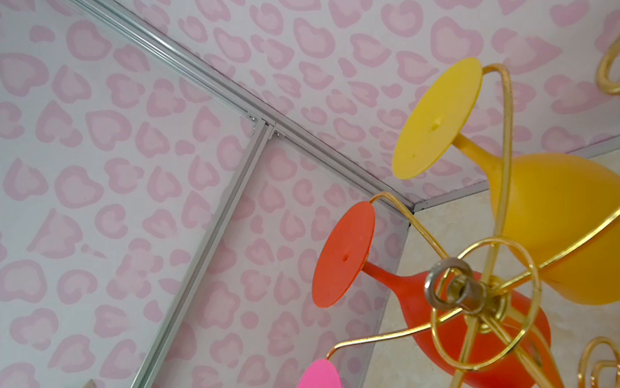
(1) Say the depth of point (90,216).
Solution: about 68.9 cm
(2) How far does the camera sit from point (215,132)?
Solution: about 80.0 cm
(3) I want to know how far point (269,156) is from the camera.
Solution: about 83.7 cm
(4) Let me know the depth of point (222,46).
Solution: about 72.9 cm
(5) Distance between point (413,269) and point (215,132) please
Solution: about 49.3 cm
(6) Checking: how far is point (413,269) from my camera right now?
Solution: about 75.4 cm
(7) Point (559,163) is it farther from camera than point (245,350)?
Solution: nope
